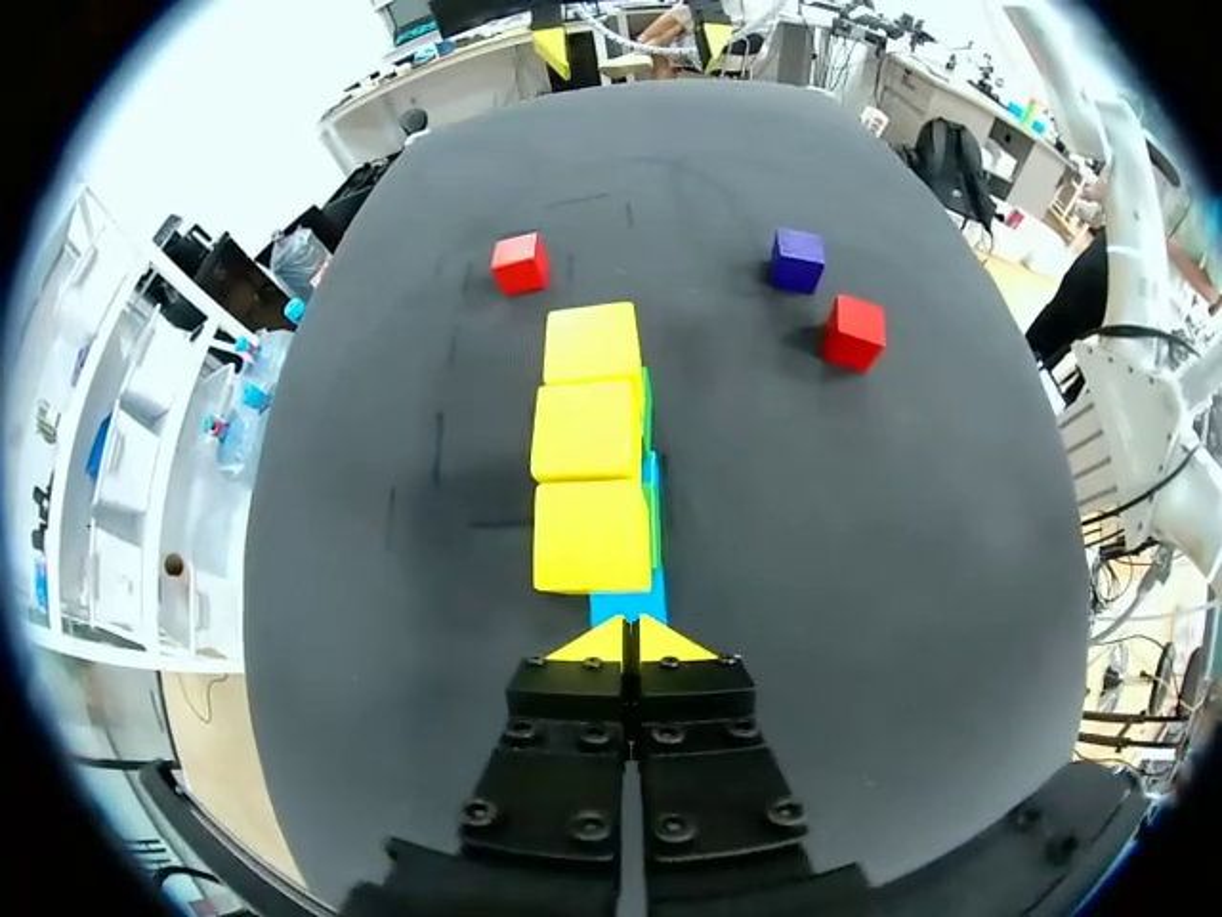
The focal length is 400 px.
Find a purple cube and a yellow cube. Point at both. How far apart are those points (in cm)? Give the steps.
Purple cube: at (799, 258), depth ~ 20.8 cm
Yellow cube: at (592, 524), depth ~ 11.1 cm
Gap across the image ~ 18.4 cm
Depth gap = 20.8 - 11.1 = 9.7 cm
Straight-line distance = sqrt(gap across the image**2 + depth gap**2) = sqrt(18.4**2 + 9.7**2) = 20.8 cm
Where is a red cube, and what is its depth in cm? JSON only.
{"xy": [520, 258], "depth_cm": 22.9}
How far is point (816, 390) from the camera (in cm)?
21.2
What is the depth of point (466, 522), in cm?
20.8
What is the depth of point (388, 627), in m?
0.192
